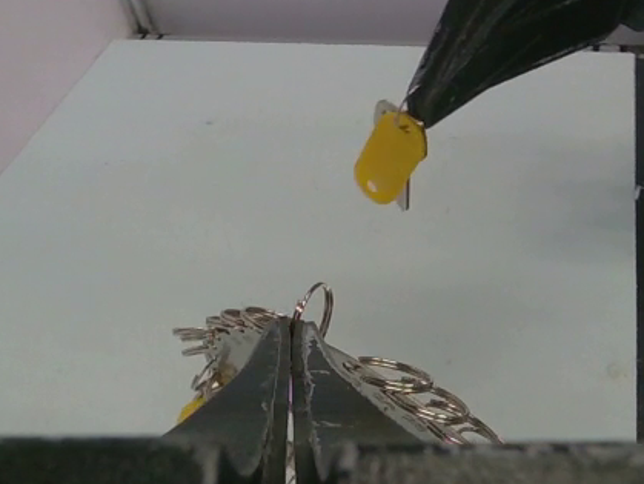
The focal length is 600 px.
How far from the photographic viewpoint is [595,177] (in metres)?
0.586

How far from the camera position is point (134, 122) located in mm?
757

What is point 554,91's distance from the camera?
678 millimetres

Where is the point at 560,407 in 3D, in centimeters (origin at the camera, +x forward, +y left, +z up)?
(44.4, -17.5, -12.3)

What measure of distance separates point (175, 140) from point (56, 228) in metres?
0.173

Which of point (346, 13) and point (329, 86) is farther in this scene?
point (346, 13)

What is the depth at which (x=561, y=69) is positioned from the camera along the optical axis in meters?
0.700

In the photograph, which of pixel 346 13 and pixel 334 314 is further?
pixel 346 13

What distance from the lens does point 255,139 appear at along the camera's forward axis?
2.292ft

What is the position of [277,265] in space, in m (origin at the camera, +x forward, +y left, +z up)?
(0.572, 0.043, -0.022)

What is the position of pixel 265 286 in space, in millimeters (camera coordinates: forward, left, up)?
(557, 53, -42)

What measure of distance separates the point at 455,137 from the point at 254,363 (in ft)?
1.890

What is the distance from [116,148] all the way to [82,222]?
0.120 metres

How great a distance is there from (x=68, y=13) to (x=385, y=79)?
1.432ft

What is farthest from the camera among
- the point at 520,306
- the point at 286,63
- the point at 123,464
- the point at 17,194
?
the point at 286,63

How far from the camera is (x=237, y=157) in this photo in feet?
2.240

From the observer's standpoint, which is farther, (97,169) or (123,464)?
(97,169)

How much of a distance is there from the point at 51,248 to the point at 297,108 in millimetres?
324

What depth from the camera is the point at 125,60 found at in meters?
0.856

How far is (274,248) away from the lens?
1.921 feet

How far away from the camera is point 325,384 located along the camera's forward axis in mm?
100

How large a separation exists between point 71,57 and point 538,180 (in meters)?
0.628

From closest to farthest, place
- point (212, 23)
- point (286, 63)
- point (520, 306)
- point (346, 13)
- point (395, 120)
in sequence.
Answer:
point (395, 120) → point (520, 306) → point (286, 63) → point (346, 13) → point (212, 23)
